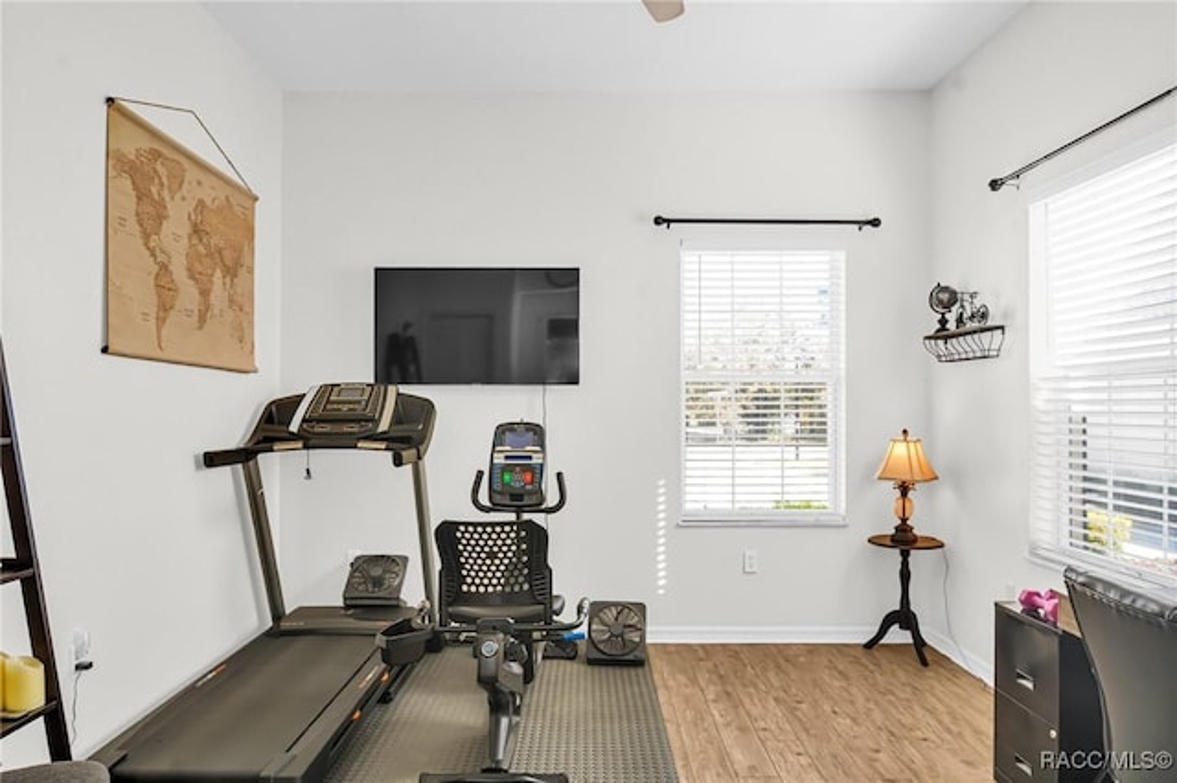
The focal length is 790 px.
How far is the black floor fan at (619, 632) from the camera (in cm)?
365.8
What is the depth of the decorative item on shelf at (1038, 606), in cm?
261.1
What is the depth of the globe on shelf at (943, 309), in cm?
393.2
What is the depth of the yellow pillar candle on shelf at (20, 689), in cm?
193.2
